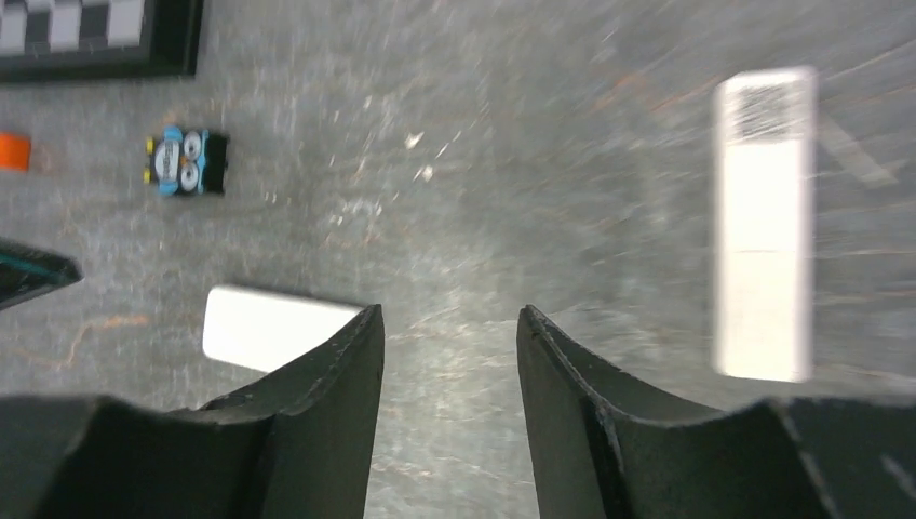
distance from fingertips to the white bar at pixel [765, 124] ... 7.4 in.
